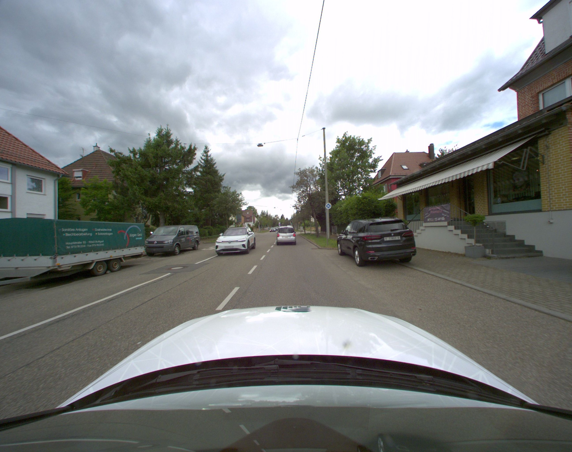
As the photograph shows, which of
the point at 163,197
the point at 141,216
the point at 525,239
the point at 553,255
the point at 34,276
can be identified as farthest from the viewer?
the point at 141,216

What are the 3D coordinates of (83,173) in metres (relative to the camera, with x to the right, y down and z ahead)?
(-24.70, -6.04, 25.62)

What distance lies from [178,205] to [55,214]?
920 centimetres

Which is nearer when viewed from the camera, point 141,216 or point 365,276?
point 365,276

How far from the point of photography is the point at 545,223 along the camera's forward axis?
713 cm

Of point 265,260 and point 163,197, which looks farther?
point 163,197

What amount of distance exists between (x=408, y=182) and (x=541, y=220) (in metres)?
8.08

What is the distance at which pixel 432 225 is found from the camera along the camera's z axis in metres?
10.5

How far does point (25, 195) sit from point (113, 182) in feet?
22.8

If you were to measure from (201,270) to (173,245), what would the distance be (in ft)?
21.8

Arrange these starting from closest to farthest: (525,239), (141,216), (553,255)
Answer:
(553,255), (525,239), (141,216)

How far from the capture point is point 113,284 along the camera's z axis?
262 inches

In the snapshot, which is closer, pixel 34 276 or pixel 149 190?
pixel 34 276

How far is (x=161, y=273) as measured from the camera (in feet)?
26.3

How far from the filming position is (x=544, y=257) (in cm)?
699

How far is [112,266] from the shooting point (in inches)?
343

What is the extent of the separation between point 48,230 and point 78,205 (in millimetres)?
25494

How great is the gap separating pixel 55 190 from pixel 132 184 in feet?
16.9

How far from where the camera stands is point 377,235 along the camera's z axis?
23.8 ft

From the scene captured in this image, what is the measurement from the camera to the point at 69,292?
608 cm

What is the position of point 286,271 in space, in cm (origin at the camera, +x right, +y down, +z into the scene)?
(-10, 162, 750)

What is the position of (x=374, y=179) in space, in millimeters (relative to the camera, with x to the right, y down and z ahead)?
(11663, -6080, 29422)

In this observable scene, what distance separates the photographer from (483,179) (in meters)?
9.37
